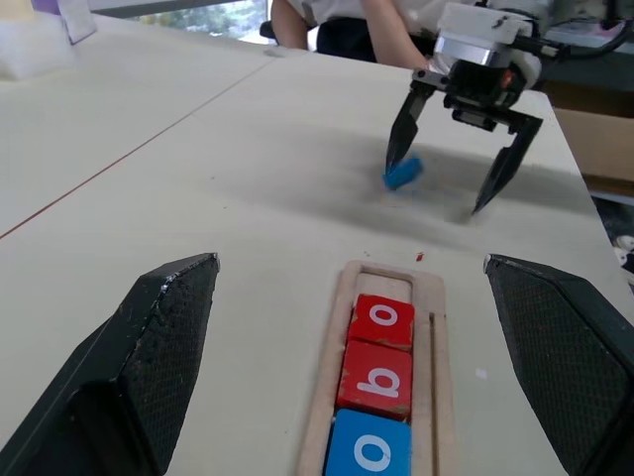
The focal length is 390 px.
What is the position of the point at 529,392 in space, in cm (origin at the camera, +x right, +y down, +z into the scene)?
(4.5, 3.2, 8.1)

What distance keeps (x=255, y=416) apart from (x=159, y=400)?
0.115 meters

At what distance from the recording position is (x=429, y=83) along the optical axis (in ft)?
0.930

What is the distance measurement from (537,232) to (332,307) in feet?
0.596

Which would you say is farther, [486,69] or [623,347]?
[486,69]

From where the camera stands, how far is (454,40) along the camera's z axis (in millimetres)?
237

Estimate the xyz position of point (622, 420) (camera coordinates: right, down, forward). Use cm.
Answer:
(4.7, 2.8, 5.9)

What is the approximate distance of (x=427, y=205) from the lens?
1.021 feet

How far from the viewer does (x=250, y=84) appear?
0.497 meters

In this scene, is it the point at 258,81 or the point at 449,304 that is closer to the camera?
the point at 449,304

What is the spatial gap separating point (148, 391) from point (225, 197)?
24.3cm

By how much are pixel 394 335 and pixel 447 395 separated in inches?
1.42

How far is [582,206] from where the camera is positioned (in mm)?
332

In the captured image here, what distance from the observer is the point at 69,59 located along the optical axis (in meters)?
0.502

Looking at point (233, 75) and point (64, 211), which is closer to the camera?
point (64, 211)

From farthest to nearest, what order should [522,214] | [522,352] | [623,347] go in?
[522,214] > [522,352] > [623,347]

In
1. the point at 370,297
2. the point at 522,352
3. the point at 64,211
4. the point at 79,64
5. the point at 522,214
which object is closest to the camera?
the point at 522,352

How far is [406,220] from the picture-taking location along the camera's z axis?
29.4 cm

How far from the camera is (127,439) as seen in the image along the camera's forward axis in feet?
0.200

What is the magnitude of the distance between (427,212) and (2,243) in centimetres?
29.0

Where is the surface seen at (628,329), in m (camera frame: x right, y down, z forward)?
(0.052, 0.015, 0.064)

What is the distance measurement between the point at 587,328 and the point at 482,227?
243 millimetres

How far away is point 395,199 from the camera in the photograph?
31.4cm
